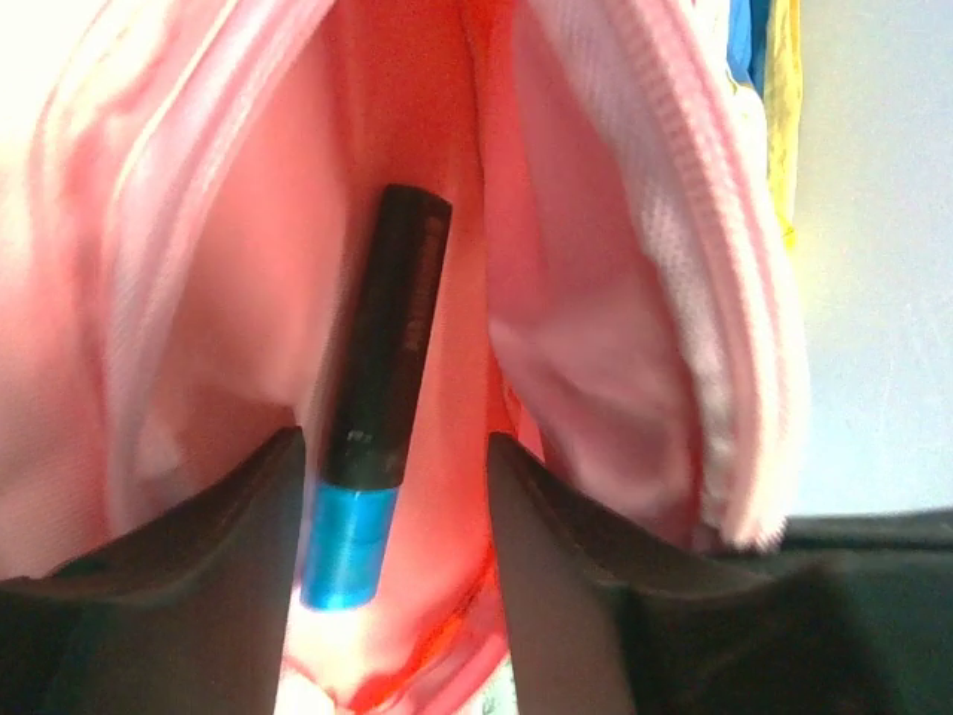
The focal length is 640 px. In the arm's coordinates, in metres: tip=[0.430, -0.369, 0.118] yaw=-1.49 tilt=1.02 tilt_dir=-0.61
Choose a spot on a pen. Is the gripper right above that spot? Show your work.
Pen: pixel (392, 328)
Spot straight below the gripper: (399, 445)
Offset right in the picture ≈ 0.000 m
Offset up in the picture ≈ 0.027 m
Picture right, in the arm's axes = (cos(yaw), sin(yaw)) = (cos(-1.49), sin(-1.49)) = (0.081, -0.997)
Picture up, in the arm's axes = (-sin(yaw), cos(yaw)) = (0.997, 0.081)
Move = offset right × picture right + offset up × picture up = 0.000 × (0.081, -0.997) + 0.027 × (0.997, 0.081) = (0.027, 0.002) m
Goal = tip + move = (0.430, -0.369) + (0.027, 0.002) = (0.457, -0.367) m
Length of the move = √(0.027² + 0.002²) = 0.027 m
Lined up (within 0.02 m)? 0.027 ≥ 0.02, so no
